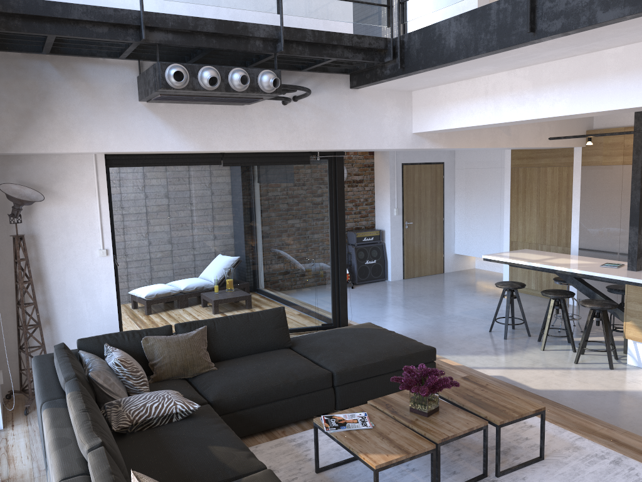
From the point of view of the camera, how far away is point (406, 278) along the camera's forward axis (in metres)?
10.3

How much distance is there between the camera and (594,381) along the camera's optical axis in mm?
5226

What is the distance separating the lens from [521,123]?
17.0ft

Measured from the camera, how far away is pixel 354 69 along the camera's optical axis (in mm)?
5496

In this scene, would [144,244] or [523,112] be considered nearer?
[523,112]

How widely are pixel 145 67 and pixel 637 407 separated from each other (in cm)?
502

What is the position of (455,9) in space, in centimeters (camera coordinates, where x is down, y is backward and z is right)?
(-255, -589, 143)

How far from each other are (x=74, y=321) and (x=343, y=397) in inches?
99.9

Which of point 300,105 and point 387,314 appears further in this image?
point 387,314

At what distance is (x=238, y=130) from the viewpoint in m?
5.14

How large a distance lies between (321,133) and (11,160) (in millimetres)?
2783

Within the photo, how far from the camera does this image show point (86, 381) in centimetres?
341

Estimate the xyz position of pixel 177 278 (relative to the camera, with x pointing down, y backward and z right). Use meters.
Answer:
(0.32, -6.10, -1.57)

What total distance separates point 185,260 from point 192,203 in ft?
2.05

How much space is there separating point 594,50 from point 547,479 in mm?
3051

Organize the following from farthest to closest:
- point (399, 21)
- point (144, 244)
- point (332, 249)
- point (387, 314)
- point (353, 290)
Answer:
point (353, 290), point (387, 314), point (332, 249), point (144, 244), point (399, 21)

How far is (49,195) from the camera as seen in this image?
4778 mm

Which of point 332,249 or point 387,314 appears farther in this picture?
point 387,314

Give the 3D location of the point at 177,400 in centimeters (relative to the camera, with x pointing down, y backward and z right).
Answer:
(92, -339, -88)

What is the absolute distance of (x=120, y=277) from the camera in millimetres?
5967

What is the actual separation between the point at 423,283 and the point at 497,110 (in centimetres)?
513

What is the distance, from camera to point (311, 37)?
461 cm

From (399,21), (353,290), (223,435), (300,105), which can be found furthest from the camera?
(353,290)
